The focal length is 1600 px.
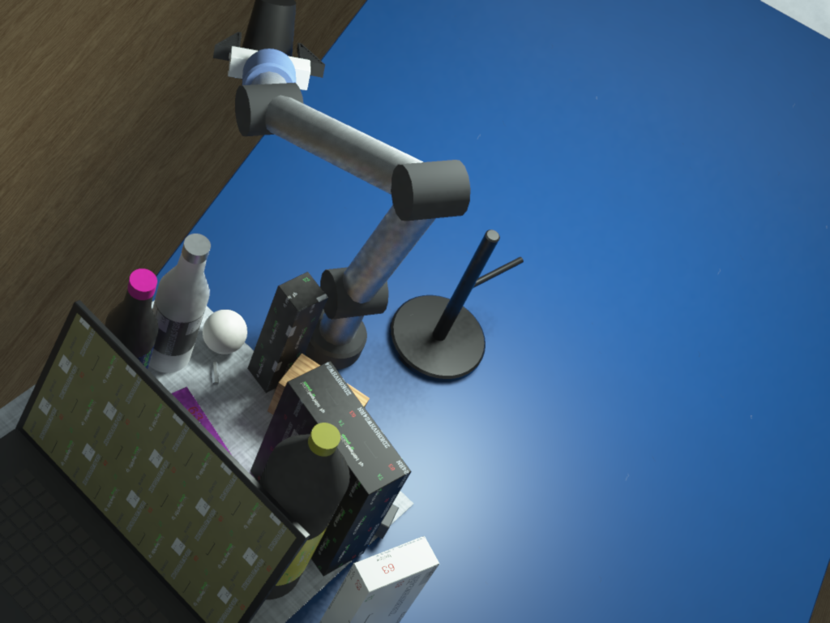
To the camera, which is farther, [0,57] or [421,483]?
[0,57]

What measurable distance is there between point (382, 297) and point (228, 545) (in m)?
0.388

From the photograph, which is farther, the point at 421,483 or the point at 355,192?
the point at 355,192

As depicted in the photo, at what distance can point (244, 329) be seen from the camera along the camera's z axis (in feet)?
6.491

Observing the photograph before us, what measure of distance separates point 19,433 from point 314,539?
384mm

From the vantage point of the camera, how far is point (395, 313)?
2.099 m

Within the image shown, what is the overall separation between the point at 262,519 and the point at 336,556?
18.8 cm

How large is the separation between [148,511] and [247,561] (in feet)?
0.461

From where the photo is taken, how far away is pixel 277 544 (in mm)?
1670

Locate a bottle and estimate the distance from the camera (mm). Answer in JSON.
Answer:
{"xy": [181, 307], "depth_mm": 1852}

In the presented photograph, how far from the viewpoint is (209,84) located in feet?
11.067

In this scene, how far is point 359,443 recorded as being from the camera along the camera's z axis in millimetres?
1737

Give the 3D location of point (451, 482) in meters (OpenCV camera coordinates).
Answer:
(0.045, 0.212, 1.996)

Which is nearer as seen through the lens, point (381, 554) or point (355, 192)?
point (381, 554)

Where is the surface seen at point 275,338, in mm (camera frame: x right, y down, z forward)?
(-165, 32, 1909)

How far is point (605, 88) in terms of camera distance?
2.458 meters

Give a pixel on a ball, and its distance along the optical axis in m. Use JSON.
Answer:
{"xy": [224, 332], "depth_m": 1.962}

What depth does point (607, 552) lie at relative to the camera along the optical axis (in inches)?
78.88

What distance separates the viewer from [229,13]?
350.1cm
